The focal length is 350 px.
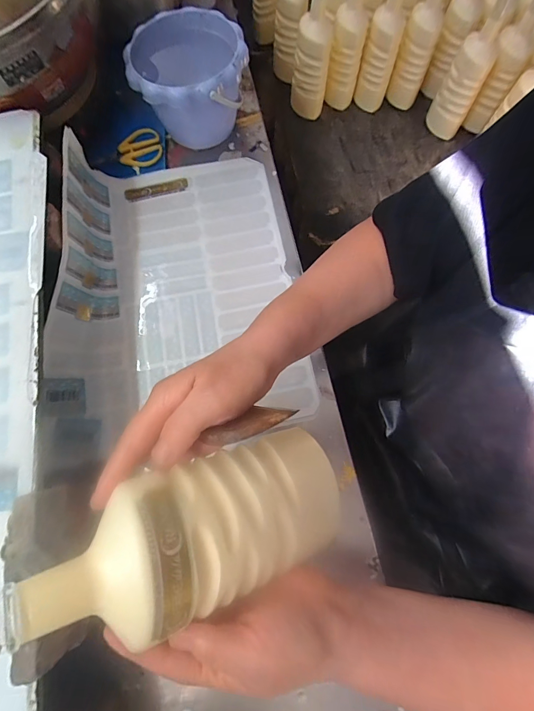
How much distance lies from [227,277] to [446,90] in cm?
72.1

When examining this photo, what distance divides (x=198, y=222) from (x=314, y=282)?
269mm

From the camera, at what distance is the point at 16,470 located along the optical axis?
0.298m

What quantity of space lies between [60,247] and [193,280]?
15.9 centimetres

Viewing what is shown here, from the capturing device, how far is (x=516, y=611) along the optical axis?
30.1cm

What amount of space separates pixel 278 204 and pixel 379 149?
0.508 m

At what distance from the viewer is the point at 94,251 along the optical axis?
0.467 meters

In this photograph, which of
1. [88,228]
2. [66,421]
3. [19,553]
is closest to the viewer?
[19,553]

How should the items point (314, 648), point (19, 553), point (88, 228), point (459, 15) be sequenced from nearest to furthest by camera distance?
point (314, 648) → point (19, 553) → point (88, 228) → point (459, 15)

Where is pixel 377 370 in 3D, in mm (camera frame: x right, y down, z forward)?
(145, 18, 464)

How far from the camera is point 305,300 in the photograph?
29.5cm

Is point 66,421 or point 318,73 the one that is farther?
point 318,73

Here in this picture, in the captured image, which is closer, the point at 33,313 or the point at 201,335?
the point at 33,313

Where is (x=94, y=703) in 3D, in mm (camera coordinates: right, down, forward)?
(-154, 310, 322)

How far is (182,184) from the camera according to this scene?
1.698ft

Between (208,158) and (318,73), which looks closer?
(208,158)

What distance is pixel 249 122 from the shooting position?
55.0 cm

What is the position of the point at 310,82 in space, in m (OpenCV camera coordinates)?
(0.103, -0.642, 0.813)

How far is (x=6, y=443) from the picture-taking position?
0.995 feet

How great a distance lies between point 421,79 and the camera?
81.3 centimetres

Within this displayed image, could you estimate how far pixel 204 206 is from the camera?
0.510 metres

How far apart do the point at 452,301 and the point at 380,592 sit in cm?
24.1

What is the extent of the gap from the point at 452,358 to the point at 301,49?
821 millimetres
